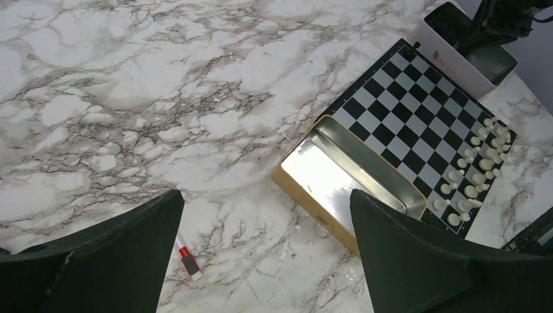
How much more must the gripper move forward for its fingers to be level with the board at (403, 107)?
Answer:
297 mm
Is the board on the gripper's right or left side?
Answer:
Right
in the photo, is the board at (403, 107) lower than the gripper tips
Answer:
No
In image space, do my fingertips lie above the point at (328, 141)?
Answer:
No
